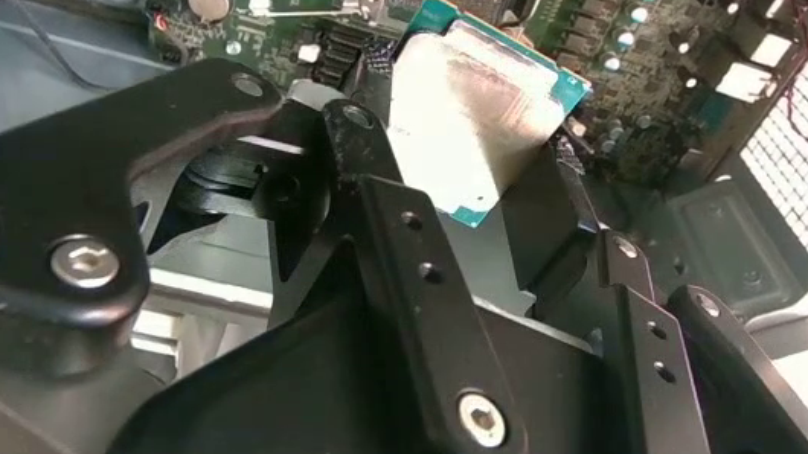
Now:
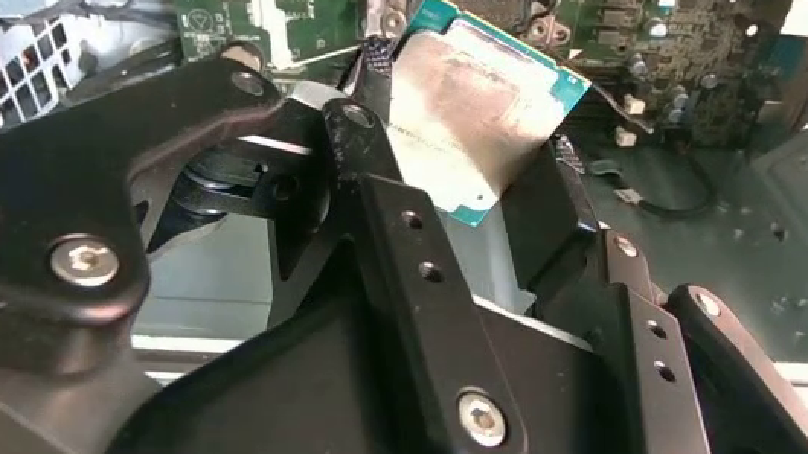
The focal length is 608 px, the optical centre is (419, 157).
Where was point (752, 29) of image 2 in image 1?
[691, 82]
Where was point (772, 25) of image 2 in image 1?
[708, 82]
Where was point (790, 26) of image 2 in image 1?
[725, 86]
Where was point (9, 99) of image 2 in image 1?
out of view
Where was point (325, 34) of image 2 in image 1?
out of view
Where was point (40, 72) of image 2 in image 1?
out of view
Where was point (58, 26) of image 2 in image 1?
out of view
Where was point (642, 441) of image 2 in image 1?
on the gripper
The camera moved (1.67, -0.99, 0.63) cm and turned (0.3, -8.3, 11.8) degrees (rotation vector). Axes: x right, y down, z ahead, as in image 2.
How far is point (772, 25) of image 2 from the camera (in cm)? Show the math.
Match in image 1: (708, 82)
Lens distortion: small
Without the rotation = (708, 82) rotated by (-0.3, 8.3, -11.8) degrees = (800, 7)
Disparity in x = 800 - 772 = 28 px
Pixels from centre = 800 - 419 = 381 px
Depth = (focal length * move right - pixels from centre * move ahead) / disparity = (608 * 1.67 - 381 * 0.63) / 28 = (1015.36 - 240.03) / 28 = 775.33 / 28 = 27.7 cm
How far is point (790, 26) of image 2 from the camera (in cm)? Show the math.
Match in image 1: (725, 86)
Lens distortion: small
Without the rotation = (725, 86) rotated by (-0.3, 8.3, -11.8) degrees = (820, 7)
Disparity in x = 820 - 790 = 30 px
Pixels from centre = 820 - 419 = 401 px
Depth = (focal length * move right - pixels from centre * move ahead) / disparity = (608 * 1.67 - 401 * 0.63) / 30 = (1015.36 - 252.63) / 30 = 762.73 / 30 = 25.4 cm
